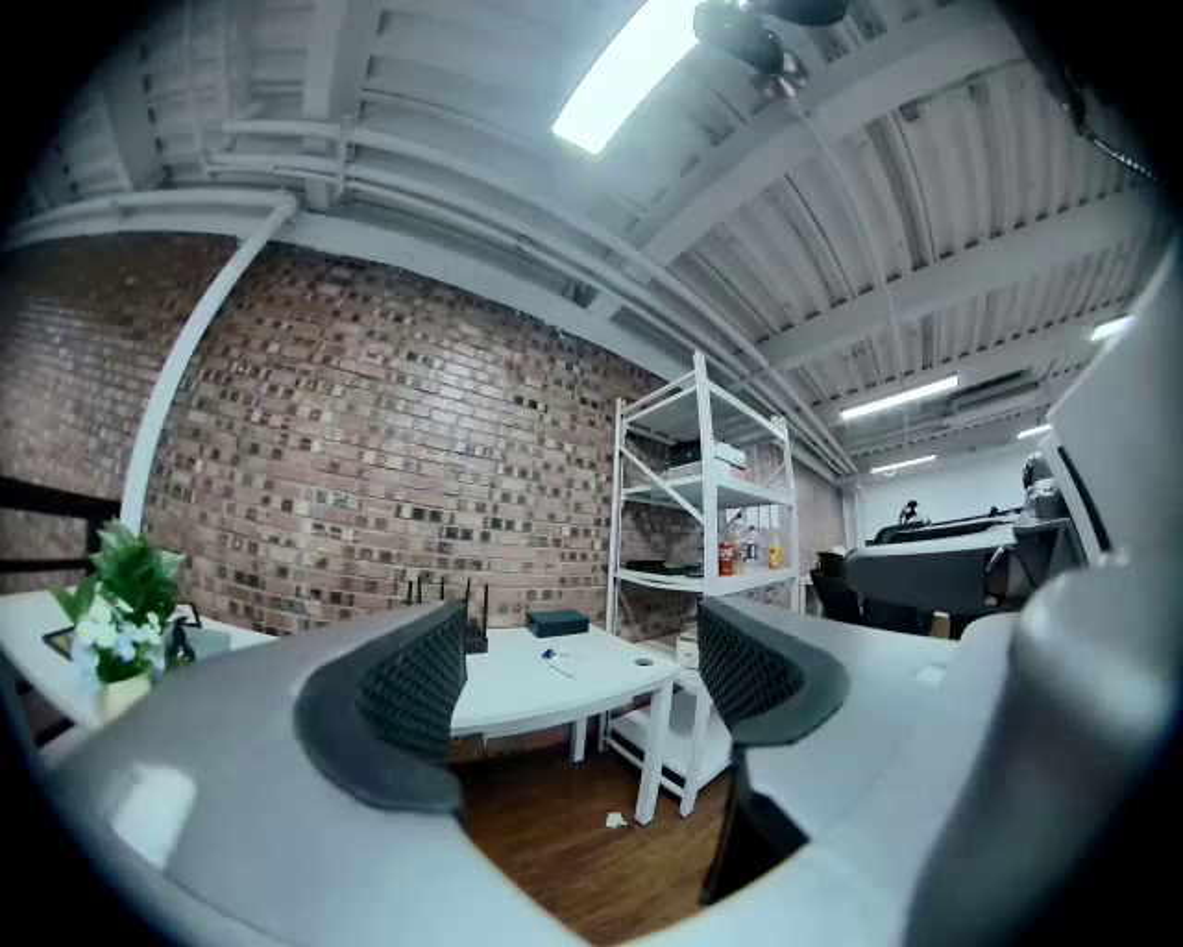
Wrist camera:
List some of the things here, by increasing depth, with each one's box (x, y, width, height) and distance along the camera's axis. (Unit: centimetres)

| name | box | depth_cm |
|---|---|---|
| white table | [0, 592, 682, 233] | 59.7 |
| white metal shelf | [616, 568, 181, 28] | 104.8 |
| dark green box | [527, 610, 63, 28] | 106.7 |
| white metal shelf | [623, 472, 172, 37] | 117.3 |
| white metal shelf | [623, 374, 153, 68] | 151.5 |

